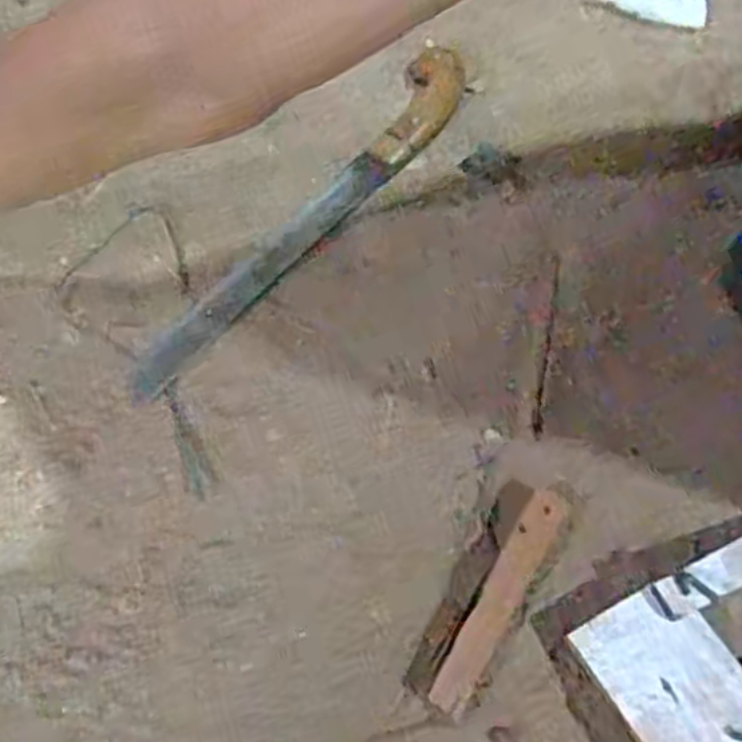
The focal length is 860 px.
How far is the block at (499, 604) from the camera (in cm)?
43.8
